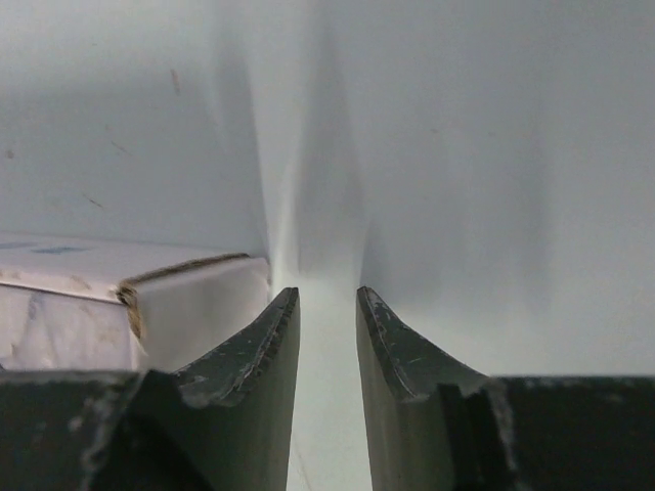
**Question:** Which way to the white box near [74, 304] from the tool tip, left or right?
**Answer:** Left, no doubt.

